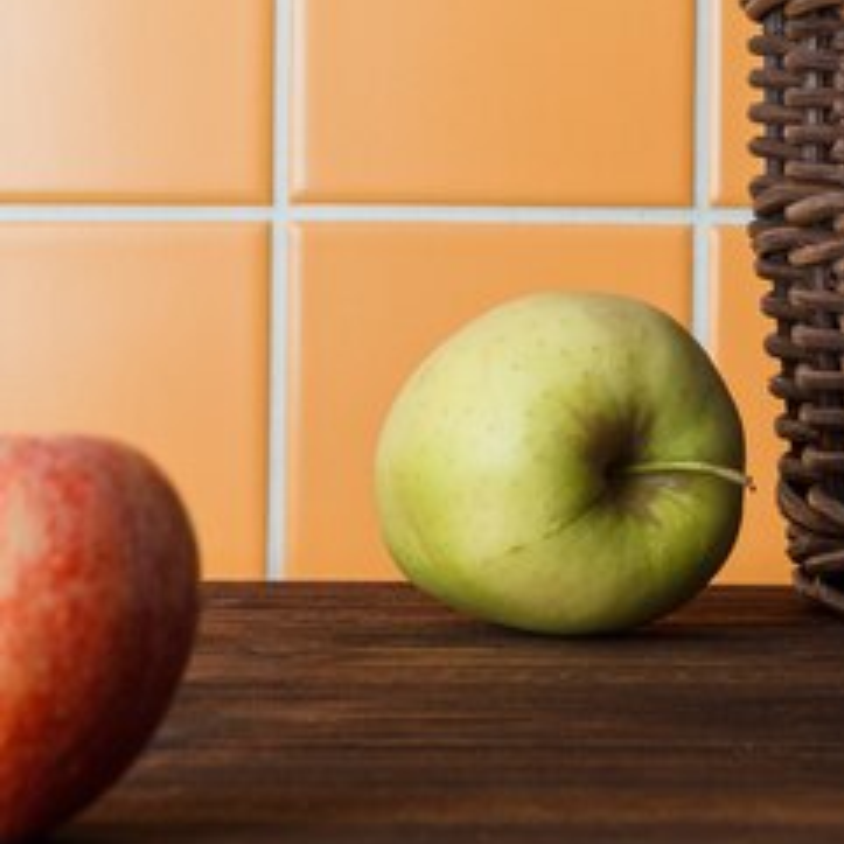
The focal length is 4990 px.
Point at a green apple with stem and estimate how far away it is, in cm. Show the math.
Location: (562, 467)
Edge pixels: (376, 502), (740, 432)
Size in the image = sqrt((740 - 376)**2 + (502 - 432)**2) = 371 px
True size ~ 7.4 cm
Depth = focal length * true size / size in the image = 4990 * 7.4 / 371 = 99.5 cm
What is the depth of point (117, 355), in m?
1.28
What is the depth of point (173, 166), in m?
1.28
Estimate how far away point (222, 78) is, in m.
1.28
